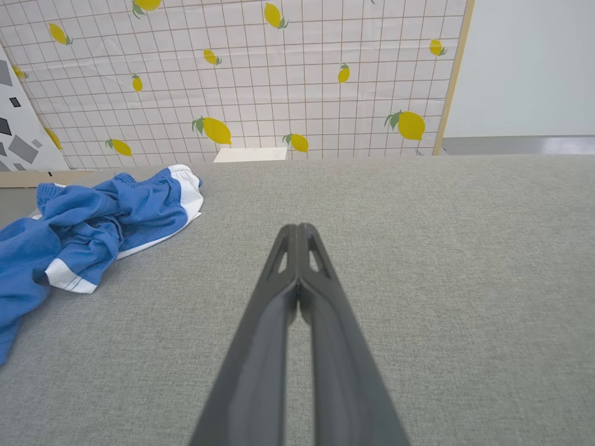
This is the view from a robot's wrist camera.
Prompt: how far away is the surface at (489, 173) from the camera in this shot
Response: 38.7 cm

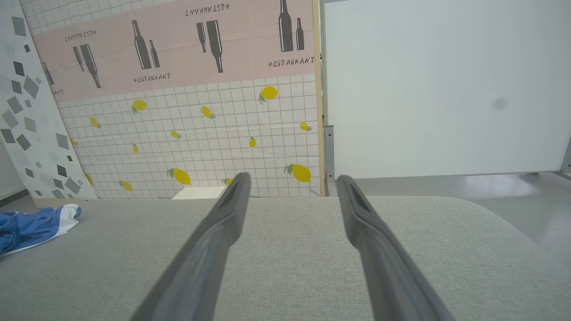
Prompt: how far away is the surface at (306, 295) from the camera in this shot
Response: 25.6 cm

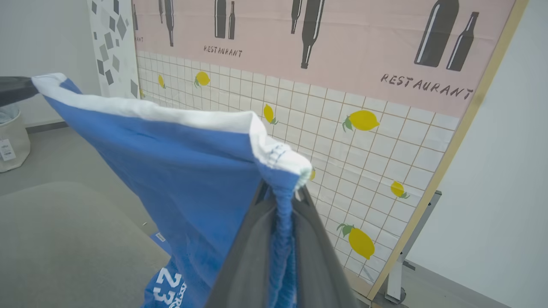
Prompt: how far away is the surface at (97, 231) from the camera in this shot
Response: 36.8 cm

